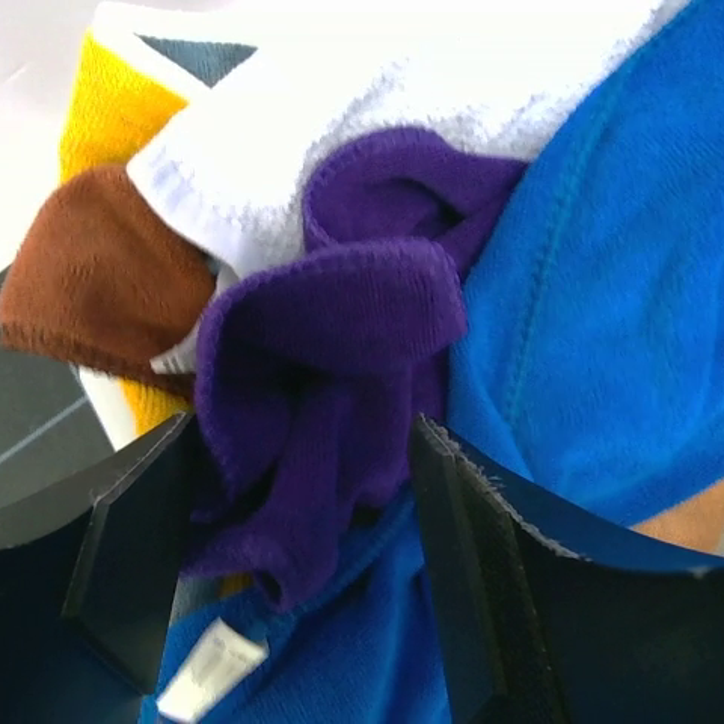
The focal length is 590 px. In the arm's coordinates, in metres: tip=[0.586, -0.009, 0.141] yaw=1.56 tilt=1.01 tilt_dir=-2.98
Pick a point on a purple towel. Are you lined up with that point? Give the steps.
Purple towel: at (341, 317)
Going straight down, the gripper lands at: (301, 432)
Offset right in the image ≈ 0.015 m
Offset up in the image ≈ 0.025 m
Image right, in the arm's axes = (cos(yaw), sin(yaw)) = (cos(1.56), sin(1.56)) = (0.011, 1.000)
Image up, in the arm's axes = (-sin(yaw), cos(yaw)) = (-1.000, 0.011)
Move = offset right * image right + offset up * image up = 0.015 * (0.011, 1.000) + 0.025 * (-1.000, 0.011) = (-0.025, 0.015) m
Goal = tip + move = (0.586, -0.009) + (-0.025, 0.015) = (0.561, 0.006) m
Length of the move = sqrt((-0.025)^2 + 0.015^2) = 0.029 m
Lined up (within 0.02 m)? 0.029 >= 0.02, so no
